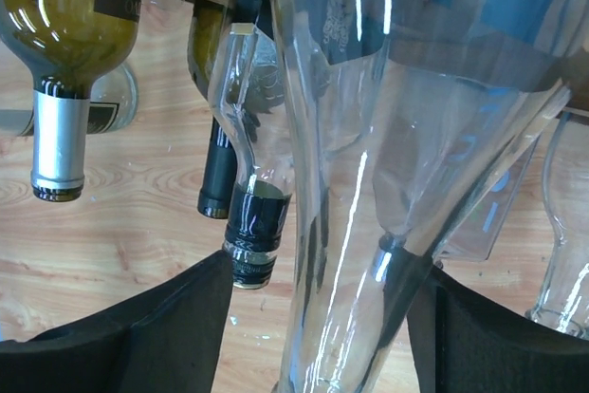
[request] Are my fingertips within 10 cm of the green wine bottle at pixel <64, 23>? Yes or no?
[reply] no
